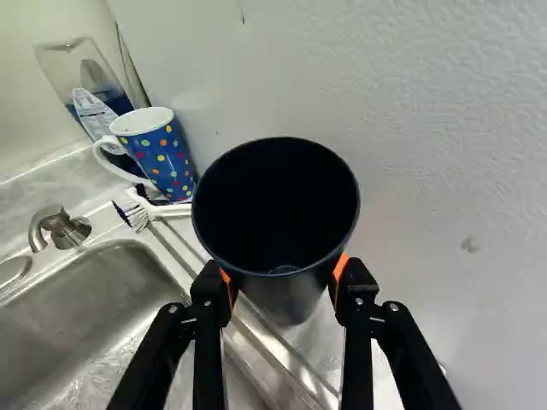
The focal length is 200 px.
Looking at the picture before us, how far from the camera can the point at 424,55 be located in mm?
94

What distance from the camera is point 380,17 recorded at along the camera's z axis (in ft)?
0.32

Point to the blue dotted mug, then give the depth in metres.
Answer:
(162, 159), 0.314 metres

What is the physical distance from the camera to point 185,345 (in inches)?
4.54

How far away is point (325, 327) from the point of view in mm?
242

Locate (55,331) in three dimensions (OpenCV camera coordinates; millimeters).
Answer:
(-372, 197, 321)

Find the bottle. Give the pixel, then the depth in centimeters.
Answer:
(85, 84), 28.8 centimeters

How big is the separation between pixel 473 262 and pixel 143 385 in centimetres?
19.4

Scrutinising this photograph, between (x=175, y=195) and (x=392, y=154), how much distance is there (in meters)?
0.36

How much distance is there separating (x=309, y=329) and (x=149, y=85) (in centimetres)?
43.4

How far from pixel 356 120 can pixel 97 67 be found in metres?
0.39

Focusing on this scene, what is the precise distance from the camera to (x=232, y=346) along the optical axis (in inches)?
9.18

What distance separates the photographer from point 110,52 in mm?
309

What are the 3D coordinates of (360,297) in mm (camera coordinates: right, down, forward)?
(48, 51, 123)

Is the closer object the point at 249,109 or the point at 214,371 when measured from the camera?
the point at 214,371

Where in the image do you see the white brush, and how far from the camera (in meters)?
(162,210), 0.332 meters

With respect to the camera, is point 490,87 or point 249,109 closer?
point 490,87

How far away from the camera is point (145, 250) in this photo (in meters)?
0.33

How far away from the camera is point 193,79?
0.769ft

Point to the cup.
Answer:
(282,278)

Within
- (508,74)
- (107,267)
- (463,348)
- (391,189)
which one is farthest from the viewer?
(107,267)
